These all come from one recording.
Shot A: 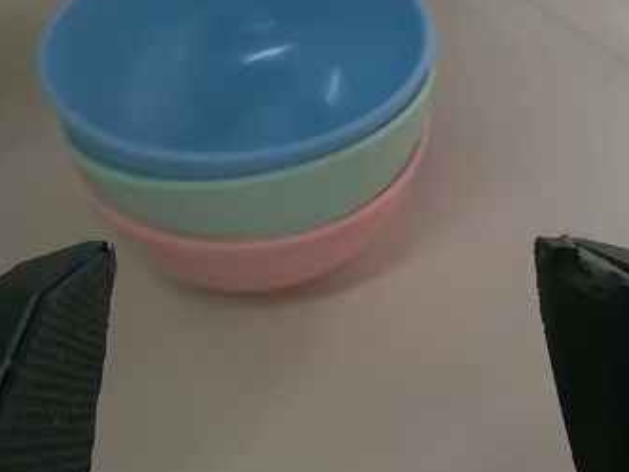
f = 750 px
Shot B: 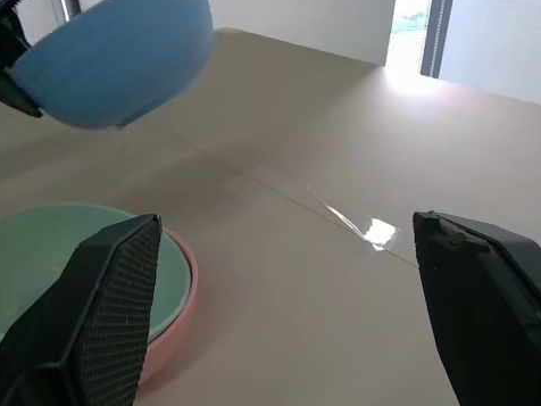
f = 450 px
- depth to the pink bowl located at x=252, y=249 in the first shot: 0.25 meters
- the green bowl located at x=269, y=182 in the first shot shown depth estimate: 0.23 meters
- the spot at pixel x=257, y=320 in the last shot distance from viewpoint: 0.32 meters
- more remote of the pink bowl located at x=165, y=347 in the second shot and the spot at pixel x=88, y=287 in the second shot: the pink bowl located at x=165, y=347 in the second shot
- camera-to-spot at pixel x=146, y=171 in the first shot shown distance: 0.23 meters
